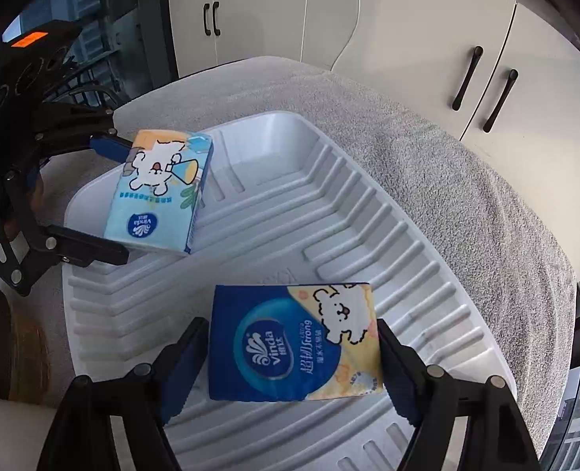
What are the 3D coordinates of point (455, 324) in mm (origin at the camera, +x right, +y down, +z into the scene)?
(93, 48, 106)

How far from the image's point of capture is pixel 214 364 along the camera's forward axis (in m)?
0.084

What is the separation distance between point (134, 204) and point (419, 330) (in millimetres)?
180

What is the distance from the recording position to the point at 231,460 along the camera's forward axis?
0.249 feet

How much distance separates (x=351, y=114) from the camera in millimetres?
256

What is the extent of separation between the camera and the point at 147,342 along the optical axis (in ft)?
0.351

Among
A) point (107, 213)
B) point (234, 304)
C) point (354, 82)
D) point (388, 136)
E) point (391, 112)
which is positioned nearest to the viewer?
point (234, 304)

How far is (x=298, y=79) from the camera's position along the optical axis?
1.032ft

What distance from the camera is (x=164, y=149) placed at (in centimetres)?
12.7

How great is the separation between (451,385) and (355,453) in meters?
0.066

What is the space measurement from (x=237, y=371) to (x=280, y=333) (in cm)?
2.4

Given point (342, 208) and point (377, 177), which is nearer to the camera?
point (342, 208)

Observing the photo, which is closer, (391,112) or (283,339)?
(283,339)

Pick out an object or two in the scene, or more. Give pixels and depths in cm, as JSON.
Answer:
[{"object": "dark blue tissue pack", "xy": [292, 348], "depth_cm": 9.0}]

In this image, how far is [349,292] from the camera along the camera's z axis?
10.7cm

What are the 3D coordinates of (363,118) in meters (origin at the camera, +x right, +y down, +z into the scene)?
(0.087, -0.141, 0.254)

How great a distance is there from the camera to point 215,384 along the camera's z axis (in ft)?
0.263

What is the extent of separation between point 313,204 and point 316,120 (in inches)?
4.91
